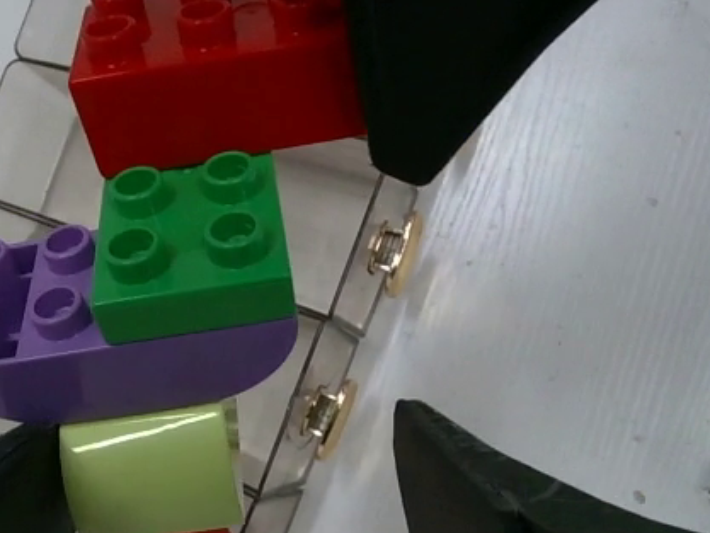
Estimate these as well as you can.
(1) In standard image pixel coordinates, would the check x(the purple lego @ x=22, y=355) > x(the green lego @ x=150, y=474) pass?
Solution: no
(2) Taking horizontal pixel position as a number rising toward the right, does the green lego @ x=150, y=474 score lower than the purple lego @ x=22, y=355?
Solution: no
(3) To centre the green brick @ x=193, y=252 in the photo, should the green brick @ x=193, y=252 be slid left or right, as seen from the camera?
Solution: right
